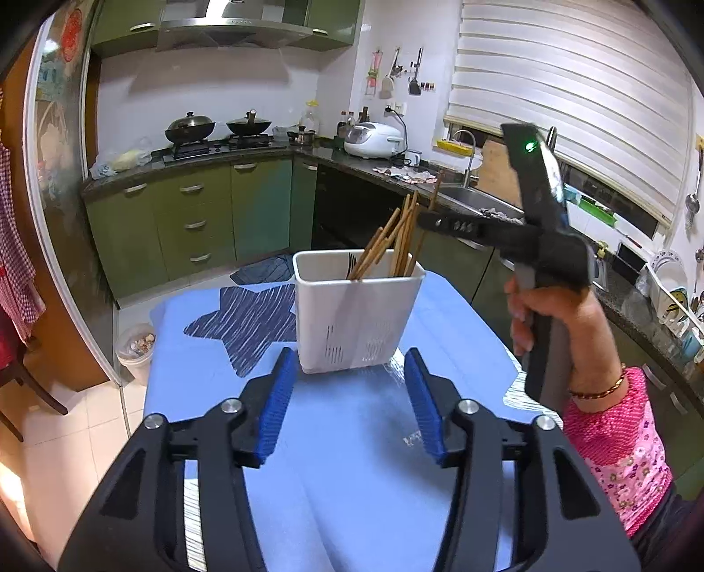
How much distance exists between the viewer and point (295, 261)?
293mm

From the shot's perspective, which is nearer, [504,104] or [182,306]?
[182,306]

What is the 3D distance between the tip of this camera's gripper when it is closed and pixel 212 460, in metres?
0.08

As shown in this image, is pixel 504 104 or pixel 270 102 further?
pixel 270 102

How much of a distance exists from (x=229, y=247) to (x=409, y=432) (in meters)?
1.61

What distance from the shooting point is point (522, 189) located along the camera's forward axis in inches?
5.82

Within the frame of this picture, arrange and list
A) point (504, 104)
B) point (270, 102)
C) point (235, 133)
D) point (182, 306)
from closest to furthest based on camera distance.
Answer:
point (182, 306), point (504, 104), point (235, 133), point (270, 102)

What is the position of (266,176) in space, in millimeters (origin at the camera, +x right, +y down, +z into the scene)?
(-495, -673, 1470)

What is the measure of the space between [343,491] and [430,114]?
169.7 centimetres

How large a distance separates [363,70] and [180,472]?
84.31 inches

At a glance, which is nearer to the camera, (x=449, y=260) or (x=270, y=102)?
(x=449, y=260)

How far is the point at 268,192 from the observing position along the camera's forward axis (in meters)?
1.55

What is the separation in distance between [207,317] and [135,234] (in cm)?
122.1

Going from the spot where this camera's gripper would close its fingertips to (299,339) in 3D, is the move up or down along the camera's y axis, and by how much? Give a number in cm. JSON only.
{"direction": "down", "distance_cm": 2.6}

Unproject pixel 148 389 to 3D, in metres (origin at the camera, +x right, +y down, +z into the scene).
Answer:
(-0.280, 0.140, 0.280)

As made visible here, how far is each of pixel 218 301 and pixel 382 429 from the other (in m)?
0.35

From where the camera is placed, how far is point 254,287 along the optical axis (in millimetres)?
490

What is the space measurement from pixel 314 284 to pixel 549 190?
216 mm

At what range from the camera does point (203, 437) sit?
6.4cm

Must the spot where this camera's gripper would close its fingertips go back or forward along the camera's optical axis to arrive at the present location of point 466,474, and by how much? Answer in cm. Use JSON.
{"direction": "back", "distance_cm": 7.7}

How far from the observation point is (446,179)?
1.24m

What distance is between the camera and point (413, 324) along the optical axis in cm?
46.5

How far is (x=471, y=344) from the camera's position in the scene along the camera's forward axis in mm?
438

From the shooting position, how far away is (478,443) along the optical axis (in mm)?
63

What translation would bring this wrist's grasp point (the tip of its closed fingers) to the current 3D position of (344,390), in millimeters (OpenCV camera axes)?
(-6, 101, 210)

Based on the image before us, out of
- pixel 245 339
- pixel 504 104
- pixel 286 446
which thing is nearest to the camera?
pixel 286 446

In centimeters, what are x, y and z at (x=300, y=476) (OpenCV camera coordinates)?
(-5.3, 20.4, 23.9)
